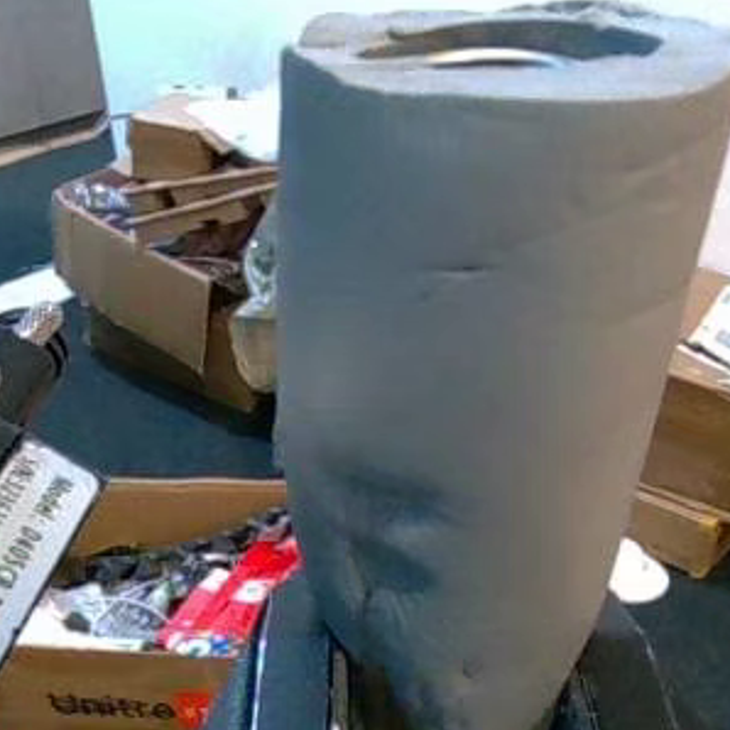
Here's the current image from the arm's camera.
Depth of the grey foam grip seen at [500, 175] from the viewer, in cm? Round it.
5 cm.

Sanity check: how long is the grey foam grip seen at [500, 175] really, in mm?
47 mm.

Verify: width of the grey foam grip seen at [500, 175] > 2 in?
Nope.

